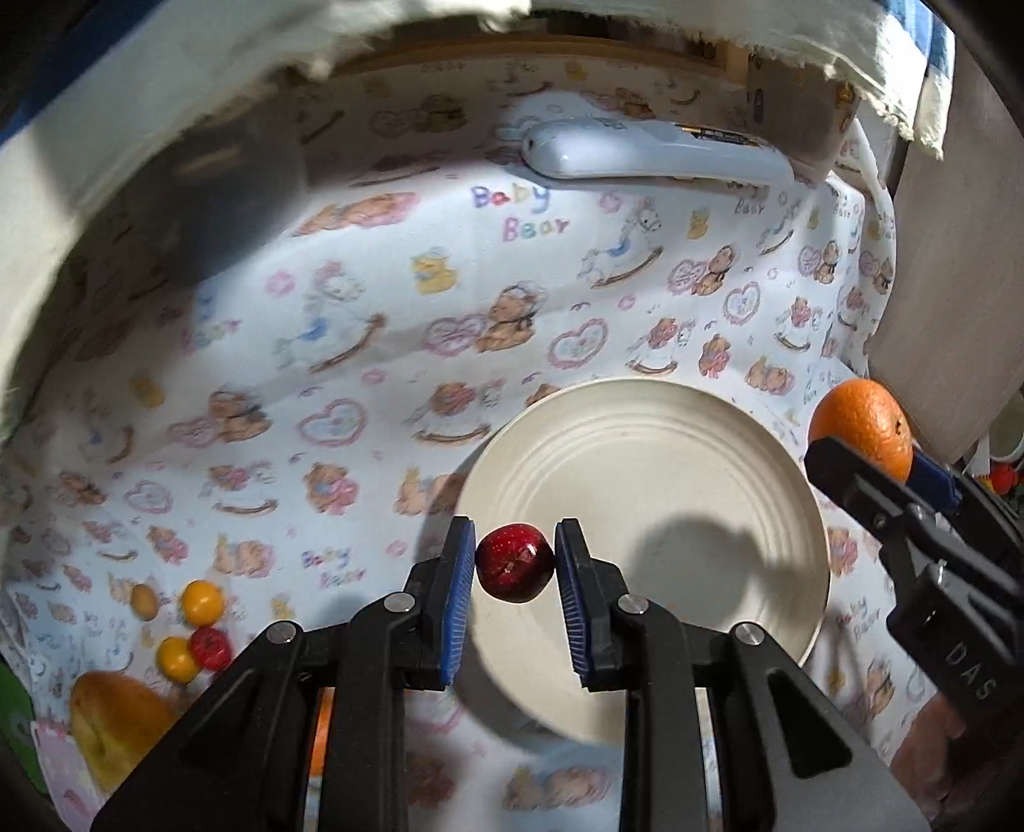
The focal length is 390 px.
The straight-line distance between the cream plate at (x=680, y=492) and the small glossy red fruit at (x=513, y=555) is 126mm.
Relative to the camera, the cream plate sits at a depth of 202mm.
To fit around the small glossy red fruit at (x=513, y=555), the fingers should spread 25mm.
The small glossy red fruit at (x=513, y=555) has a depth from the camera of 118mm.
